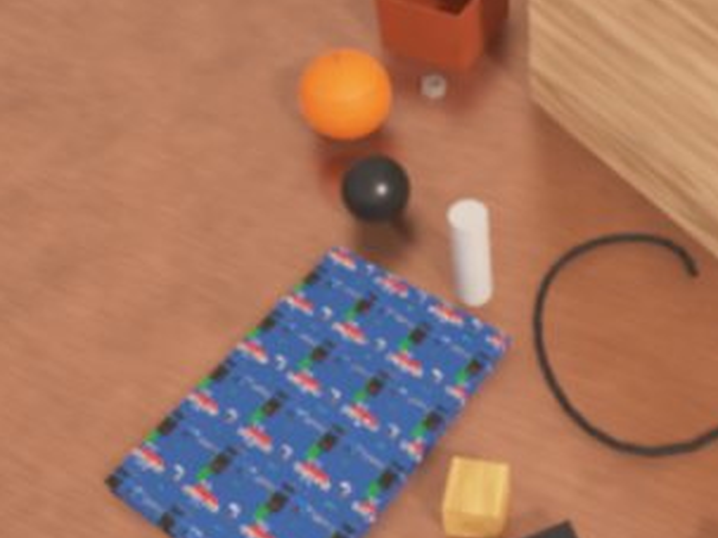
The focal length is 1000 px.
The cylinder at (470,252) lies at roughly 708 mm from the camera.
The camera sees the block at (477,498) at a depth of 620 mm.
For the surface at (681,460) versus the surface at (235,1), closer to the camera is the surface at (681,460).
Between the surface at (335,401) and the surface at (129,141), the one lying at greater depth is the surface at (129,141).
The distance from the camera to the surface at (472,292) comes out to 743 mm.
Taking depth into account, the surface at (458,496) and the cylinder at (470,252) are 173 mm apart.
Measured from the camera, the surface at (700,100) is 672 mm away.
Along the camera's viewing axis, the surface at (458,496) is 623 mm out.
